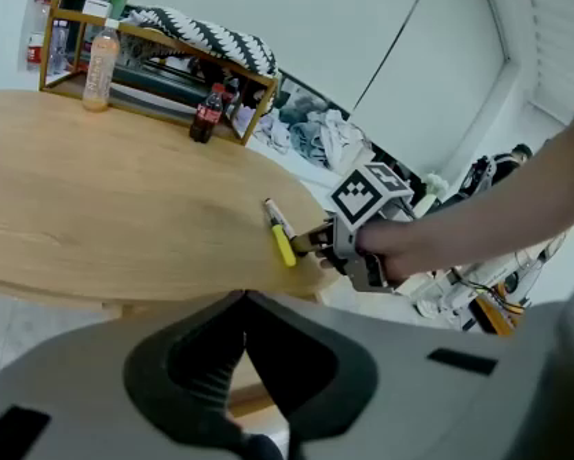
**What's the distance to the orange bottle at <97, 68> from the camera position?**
245 mm, roughly.

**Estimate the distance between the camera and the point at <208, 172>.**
About 414 mm.

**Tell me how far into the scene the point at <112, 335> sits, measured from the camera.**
I'd estimate 58 mm.

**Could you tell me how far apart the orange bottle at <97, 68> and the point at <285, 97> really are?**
Roughly 1310 mm in a straight line.

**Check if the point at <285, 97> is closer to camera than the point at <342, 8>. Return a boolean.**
False

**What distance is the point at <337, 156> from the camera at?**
The depth is 1213 mm.

